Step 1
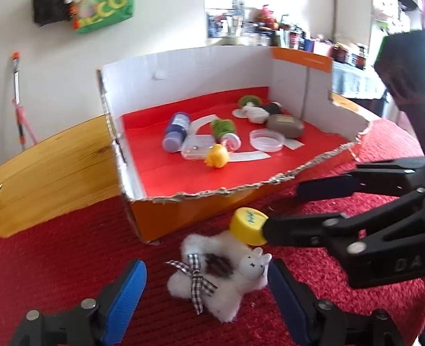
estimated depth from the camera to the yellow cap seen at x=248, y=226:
5 inches
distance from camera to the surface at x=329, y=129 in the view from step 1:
10 inches
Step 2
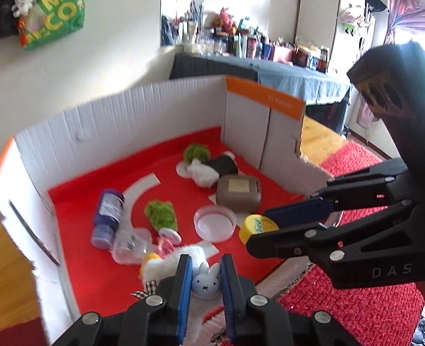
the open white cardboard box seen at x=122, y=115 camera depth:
9 inches
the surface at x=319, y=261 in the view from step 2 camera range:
4 inches
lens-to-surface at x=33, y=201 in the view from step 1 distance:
8 inches
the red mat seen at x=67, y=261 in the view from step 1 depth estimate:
5 inches
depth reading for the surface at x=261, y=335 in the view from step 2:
2 inches
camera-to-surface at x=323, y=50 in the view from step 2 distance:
49 inches
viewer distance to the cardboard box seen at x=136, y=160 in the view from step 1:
9 inches
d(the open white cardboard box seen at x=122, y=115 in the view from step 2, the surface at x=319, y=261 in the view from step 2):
9 inches
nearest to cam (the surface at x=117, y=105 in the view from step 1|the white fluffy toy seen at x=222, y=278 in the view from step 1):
The white fluffy toy seen at x=222, y=278 in the view from step 1
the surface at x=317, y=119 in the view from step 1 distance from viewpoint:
11 inches
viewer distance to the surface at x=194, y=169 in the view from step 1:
8 inches
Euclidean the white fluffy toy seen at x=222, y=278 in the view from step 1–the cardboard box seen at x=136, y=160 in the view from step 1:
7 inches
